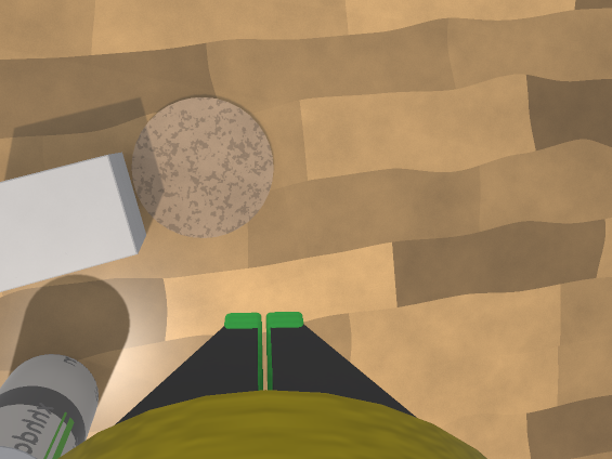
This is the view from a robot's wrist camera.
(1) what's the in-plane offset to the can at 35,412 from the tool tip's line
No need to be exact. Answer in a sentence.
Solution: Getting the TCP in line with the can at 35,412 takes 13 cm left and 14 cm down.
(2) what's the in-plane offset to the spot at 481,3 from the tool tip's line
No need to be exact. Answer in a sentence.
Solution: Getting the TCP in line with the spot at 481,3 takes 17 cm right and 9 cm up.
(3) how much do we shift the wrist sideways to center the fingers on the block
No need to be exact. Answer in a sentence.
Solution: Compared with the fingertips, the block sits off to the side by 12 cm left.
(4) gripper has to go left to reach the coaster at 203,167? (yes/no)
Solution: yes
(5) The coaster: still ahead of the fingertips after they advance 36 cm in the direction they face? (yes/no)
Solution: no
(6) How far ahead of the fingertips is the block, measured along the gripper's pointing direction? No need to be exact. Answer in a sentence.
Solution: To be level with the block, the gripper must still advance 19 cm.
